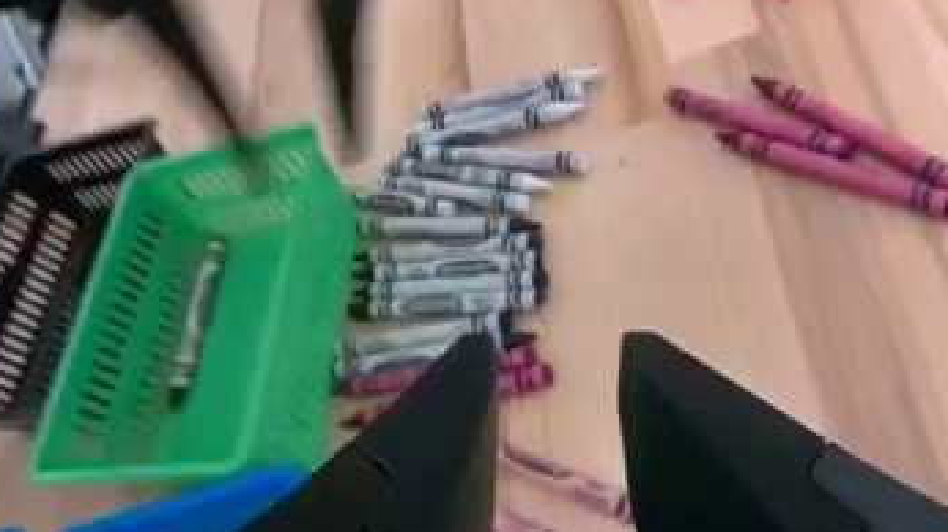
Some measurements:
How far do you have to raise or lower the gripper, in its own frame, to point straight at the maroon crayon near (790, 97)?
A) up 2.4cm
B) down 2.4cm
B) down 2.4cm
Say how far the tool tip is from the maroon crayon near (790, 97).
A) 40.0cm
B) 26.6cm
B) 26.6cm
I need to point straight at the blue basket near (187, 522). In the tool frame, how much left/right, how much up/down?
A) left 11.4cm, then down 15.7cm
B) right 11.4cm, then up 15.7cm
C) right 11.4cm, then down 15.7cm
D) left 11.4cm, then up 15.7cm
A) left 11.4cm, then down 15.7cm
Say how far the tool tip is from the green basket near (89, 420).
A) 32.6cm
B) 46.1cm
A) 32.6cm
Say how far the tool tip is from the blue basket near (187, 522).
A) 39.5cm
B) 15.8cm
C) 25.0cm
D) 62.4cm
C) 25.0cm
